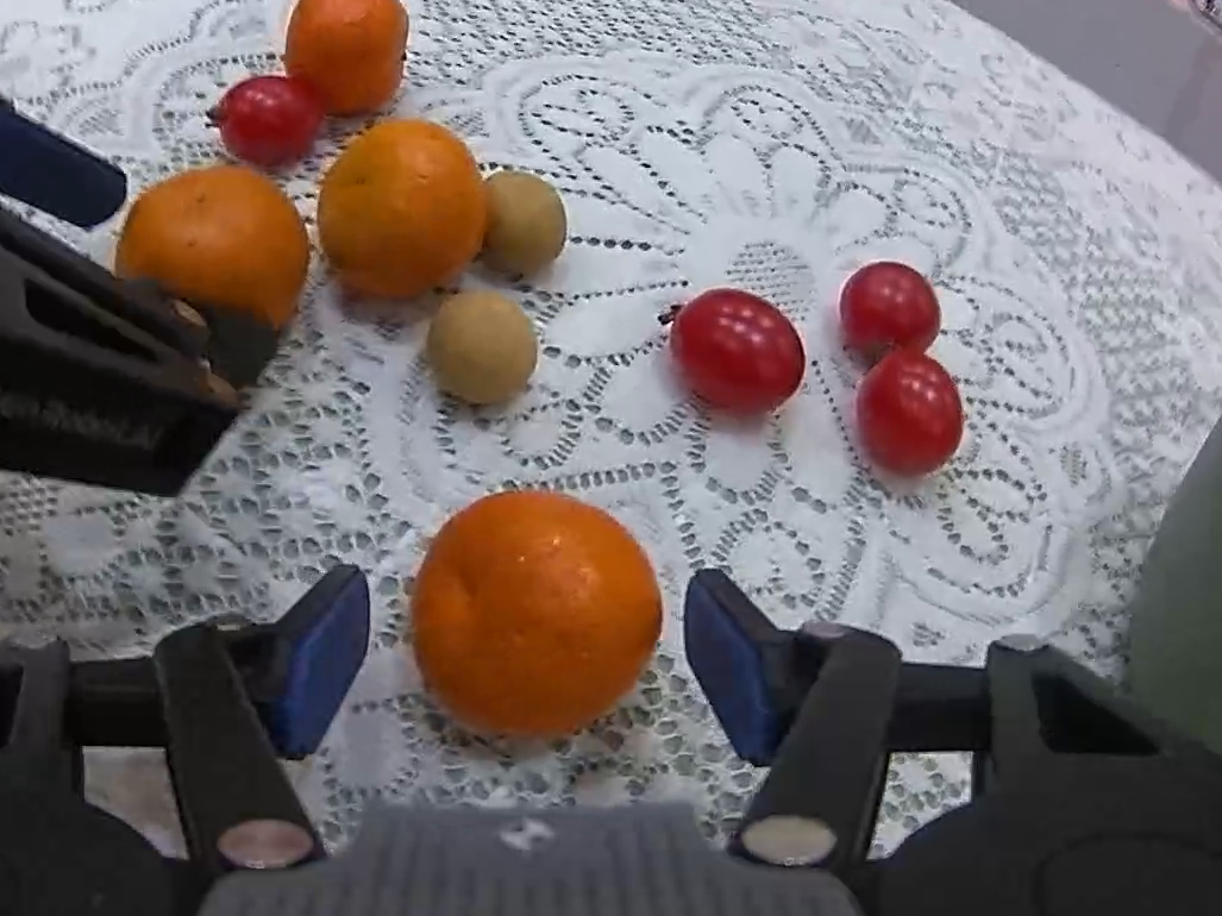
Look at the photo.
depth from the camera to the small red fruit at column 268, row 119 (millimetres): 244
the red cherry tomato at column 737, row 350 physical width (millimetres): 33
